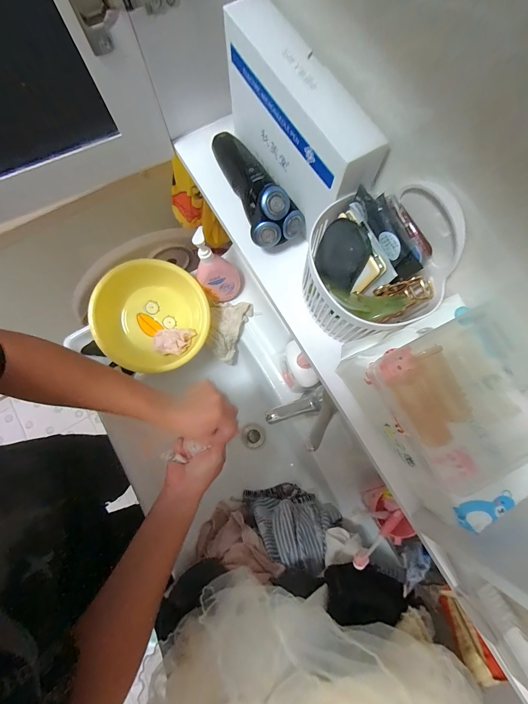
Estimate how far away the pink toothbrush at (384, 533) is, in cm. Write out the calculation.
Opposite edges: (402, 512), (354, 568)
Physical size parallel to the image plane ≈ 11.5 cm
Size in pixels = √((402 − 354)² + (568 − 512)²) = 74 px
Focal length ≈ 280 px
Distance from the camera = focal length × physical size ÷ size in pixels = 280 × 11.5 ÷ 74 = 43.5 cm
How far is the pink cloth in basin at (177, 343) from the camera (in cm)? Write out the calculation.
Opposite edges: (152, 340), (193, 342)
Physical size parallel to the image plane ≈ 8.9 cm
Size in pixels = √((193 − 152)² + (342 − 340)²) = 41 px
Distance from the camera = focal length × physical size ÷ size in pixels = 280 × 8.9 ÷ 41 = 60.8 cm
